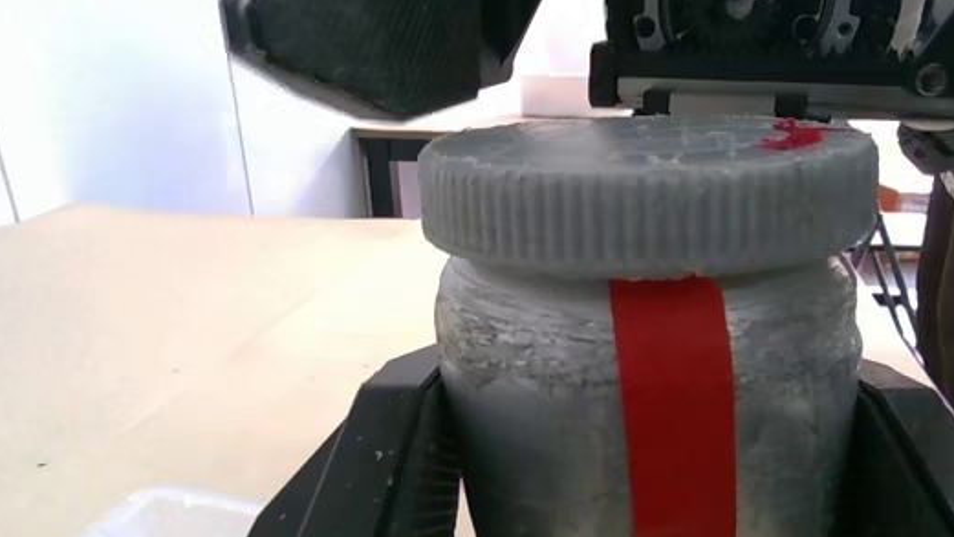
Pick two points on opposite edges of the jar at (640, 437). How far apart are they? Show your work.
True span ≈ 4.0 cm
Edge pixels: (460, 437), (846, 437)
Span in the image = 846 − 460 = 386 px
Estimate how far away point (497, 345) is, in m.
0.070
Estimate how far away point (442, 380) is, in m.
0.081
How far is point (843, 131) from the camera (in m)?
0.075
